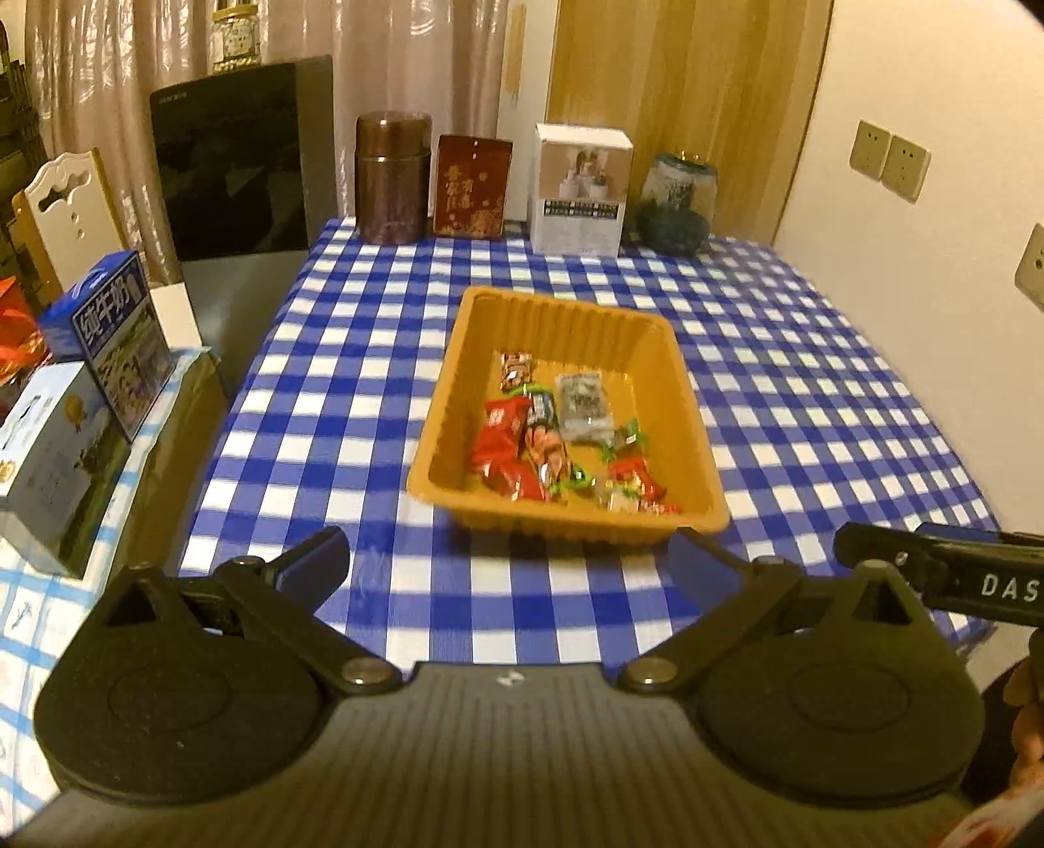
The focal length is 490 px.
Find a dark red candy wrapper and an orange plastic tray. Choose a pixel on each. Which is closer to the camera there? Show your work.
Dark red candy wrapper: pixel (513, 478), depth ≈ 35.2 cm
Orange plastic tray: pixel (636, 354), depth ≈ 50.3 cm
Depths: 35.2 < 50.3
Closer: dark red candy wrapper
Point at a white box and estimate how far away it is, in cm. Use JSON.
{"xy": [581, 169], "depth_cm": 62.1}
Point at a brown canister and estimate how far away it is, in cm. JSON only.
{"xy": [393, 142], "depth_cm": 59.3}
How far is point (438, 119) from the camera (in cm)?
136.9
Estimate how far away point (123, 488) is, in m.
0.625
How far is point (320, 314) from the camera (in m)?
0.540
